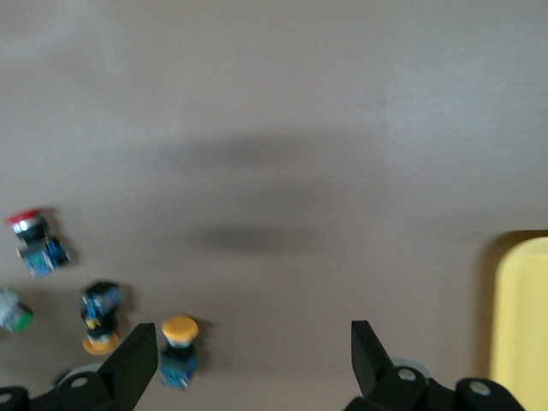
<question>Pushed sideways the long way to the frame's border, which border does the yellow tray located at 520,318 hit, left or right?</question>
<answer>left</answer>
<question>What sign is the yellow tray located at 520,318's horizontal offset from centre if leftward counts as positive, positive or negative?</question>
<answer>negative</answer>
